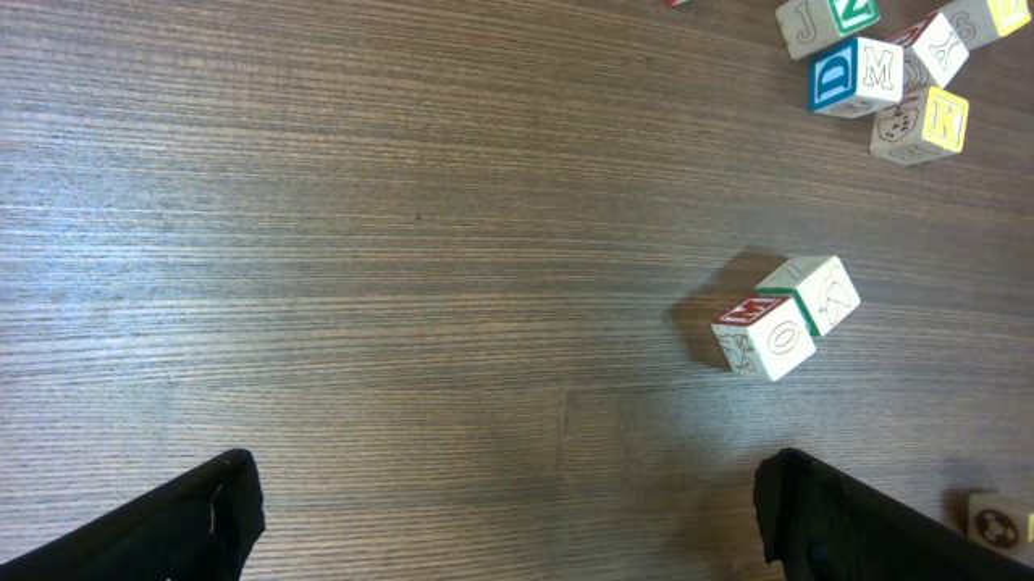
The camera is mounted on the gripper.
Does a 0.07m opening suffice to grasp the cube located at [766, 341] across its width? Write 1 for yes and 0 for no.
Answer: 1
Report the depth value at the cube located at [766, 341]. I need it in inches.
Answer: 10in
